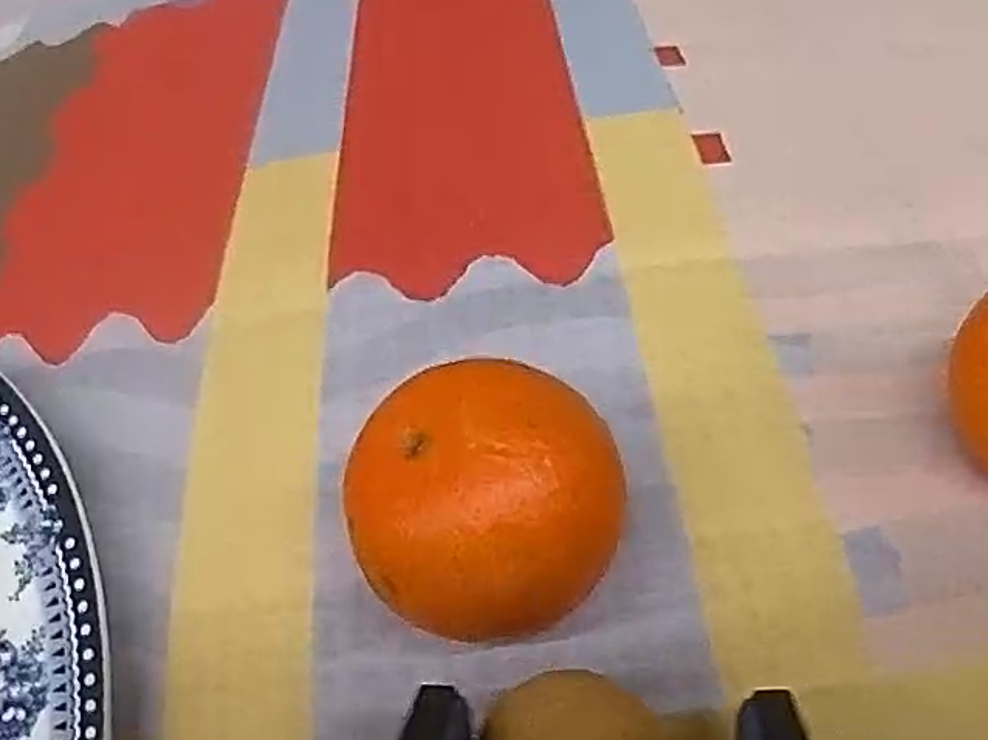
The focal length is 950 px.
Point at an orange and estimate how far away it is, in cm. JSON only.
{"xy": [488, 494], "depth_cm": 12.3}
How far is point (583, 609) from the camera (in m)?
0.147
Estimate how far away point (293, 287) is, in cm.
19.2
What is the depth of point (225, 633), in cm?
14.4
